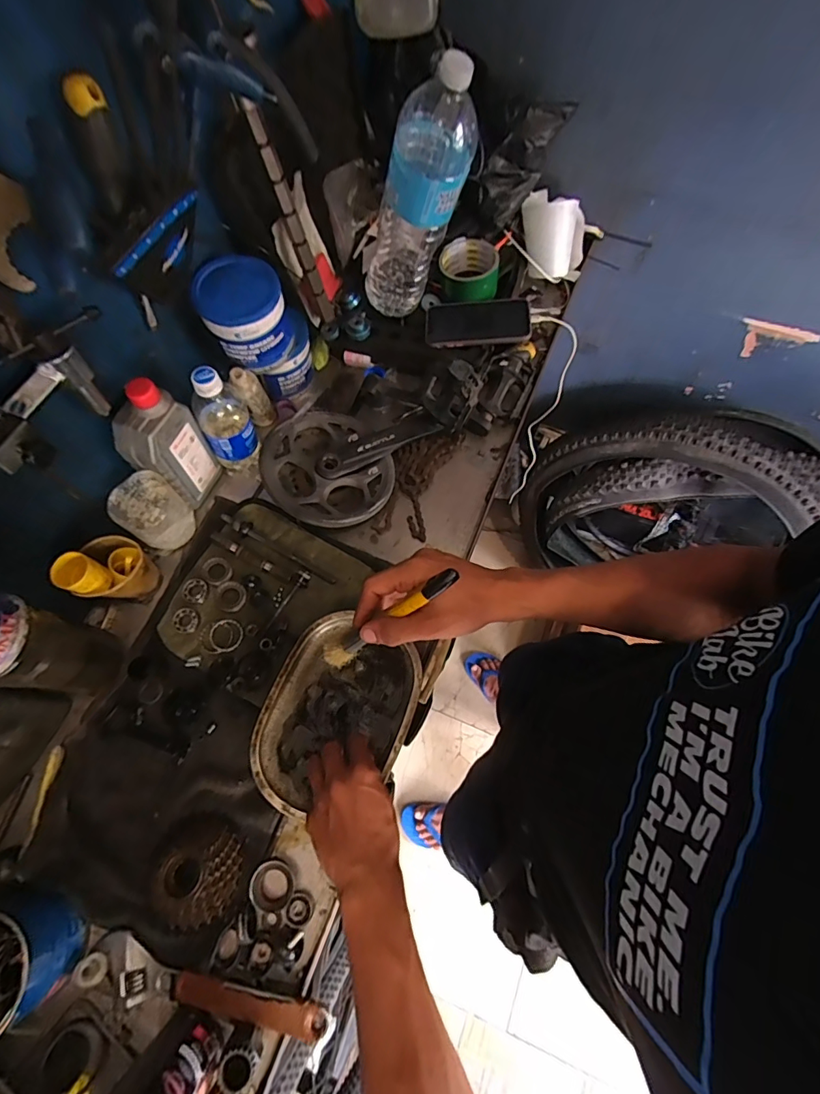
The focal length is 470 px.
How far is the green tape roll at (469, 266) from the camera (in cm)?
70.7
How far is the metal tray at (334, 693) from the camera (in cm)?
52.8
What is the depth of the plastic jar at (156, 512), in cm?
58.8
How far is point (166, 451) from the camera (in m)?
0.548
